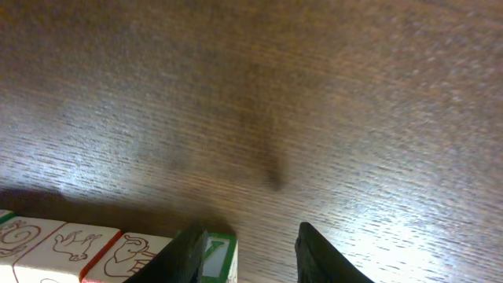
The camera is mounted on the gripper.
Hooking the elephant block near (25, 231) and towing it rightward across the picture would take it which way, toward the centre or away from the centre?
toward the centre
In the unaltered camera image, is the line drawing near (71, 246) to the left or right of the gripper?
left
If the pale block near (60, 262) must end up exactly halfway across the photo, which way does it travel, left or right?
right
